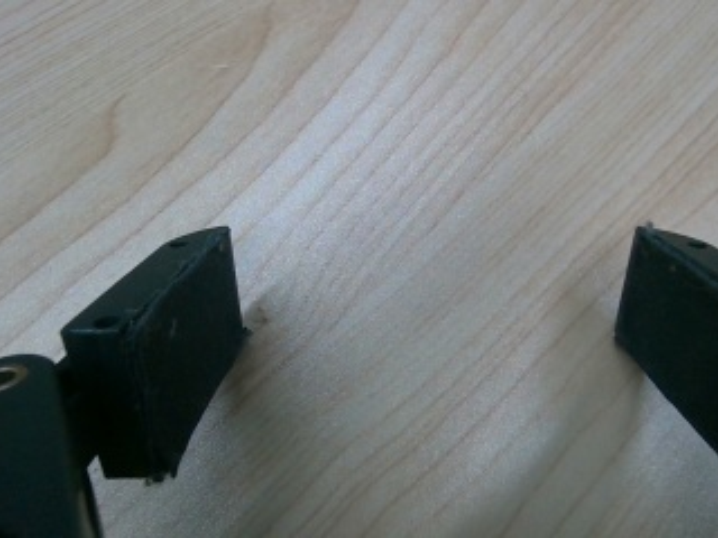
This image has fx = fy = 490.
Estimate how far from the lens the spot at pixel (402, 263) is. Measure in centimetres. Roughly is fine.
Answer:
~10 cm
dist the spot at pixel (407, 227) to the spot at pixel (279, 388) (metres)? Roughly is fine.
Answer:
~0.04 m
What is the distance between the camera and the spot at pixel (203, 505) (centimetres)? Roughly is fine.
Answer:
~9 cm
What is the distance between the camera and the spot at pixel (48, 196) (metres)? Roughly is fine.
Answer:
~0.12 m
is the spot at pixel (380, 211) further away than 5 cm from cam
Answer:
yes
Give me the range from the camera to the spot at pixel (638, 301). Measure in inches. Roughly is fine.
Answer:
~3 in
